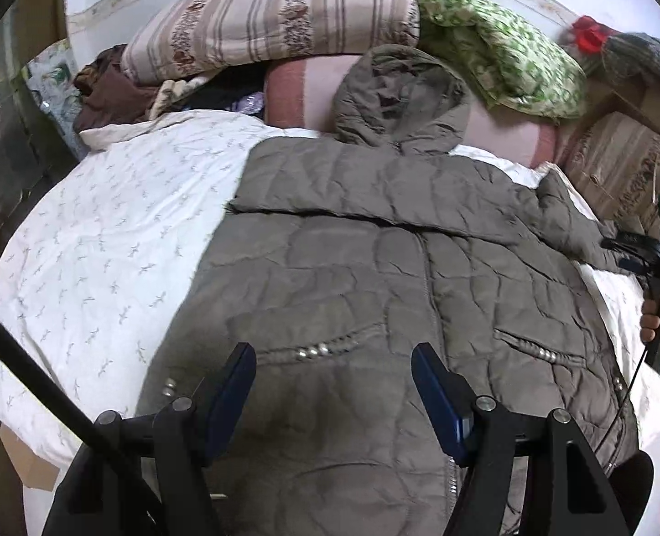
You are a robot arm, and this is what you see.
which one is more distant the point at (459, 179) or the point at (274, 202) the point at (459, 179)
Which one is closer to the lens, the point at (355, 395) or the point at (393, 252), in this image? the point at (355, 395)
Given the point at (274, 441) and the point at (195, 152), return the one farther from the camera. the point at (195, 152)
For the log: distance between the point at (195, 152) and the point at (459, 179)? 0.506 metres
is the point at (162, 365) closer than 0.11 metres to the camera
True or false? false
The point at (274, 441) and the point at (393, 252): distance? 0.230 metres
